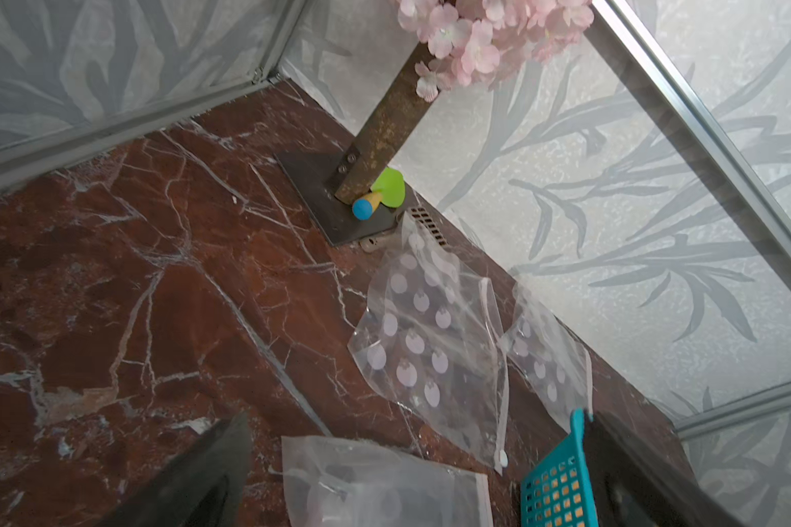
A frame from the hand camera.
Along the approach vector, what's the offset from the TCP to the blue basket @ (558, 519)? approx. 11.2 centimetres
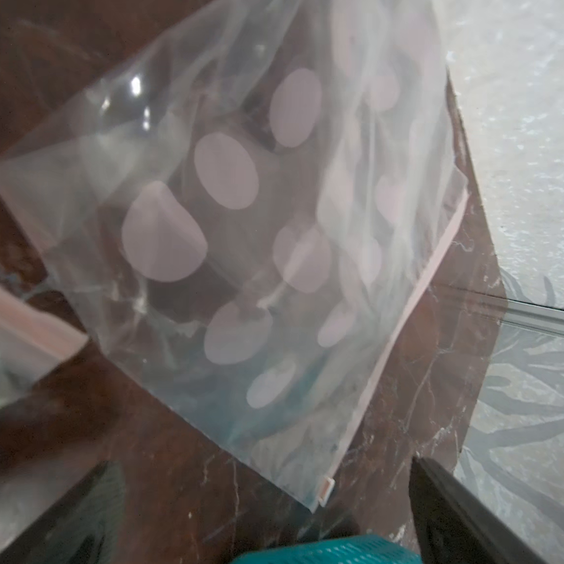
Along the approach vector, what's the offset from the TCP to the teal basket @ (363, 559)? approx. 4.6 centimetres
